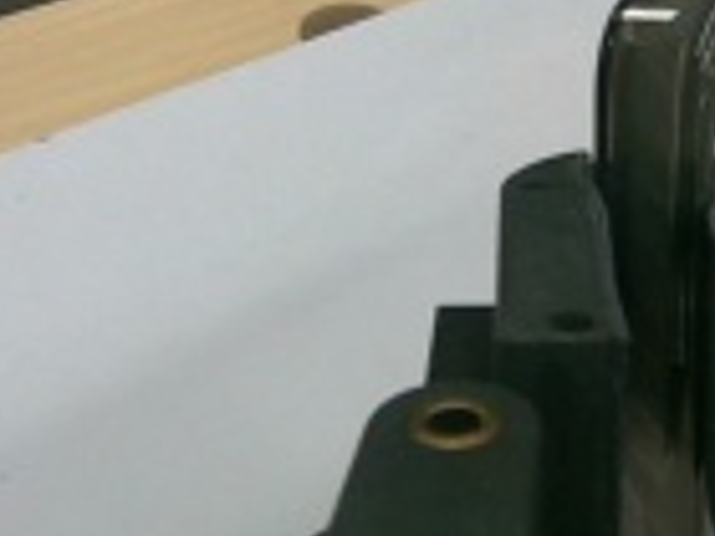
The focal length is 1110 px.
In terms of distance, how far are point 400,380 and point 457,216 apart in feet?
0.24

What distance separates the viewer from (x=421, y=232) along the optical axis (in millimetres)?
382

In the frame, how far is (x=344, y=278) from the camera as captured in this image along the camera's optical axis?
0.37 metres

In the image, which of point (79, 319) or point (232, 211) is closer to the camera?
point (79, 319)

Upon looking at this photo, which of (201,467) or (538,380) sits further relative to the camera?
(201,467)

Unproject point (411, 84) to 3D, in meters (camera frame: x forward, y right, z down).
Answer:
(0.438, 0.022, -0.073)

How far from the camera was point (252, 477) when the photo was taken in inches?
12.37

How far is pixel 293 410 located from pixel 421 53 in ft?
0.60

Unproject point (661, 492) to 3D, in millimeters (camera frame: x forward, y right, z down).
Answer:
(101, 28, 21)

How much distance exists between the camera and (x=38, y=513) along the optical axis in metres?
0.30

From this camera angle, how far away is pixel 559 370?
0.255 feet

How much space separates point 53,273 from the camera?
0.36m

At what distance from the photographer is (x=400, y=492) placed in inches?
2.61

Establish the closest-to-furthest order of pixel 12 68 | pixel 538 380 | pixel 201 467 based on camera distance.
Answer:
pixel 538 380 → pixel 201 467 → pixel 12 68

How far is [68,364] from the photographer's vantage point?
0.34 meters

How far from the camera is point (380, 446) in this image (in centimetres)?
7.1

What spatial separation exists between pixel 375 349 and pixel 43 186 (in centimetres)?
12.5

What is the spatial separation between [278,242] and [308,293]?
2.4cm

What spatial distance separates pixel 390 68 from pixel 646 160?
35.5 cm

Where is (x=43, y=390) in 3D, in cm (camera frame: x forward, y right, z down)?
(32.9, -8.4, 3.3)

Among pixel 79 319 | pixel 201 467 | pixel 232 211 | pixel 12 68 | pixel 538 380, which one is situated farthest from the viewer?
pixel 12 68

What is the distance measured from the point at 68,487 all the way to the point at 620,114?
0.796 ft
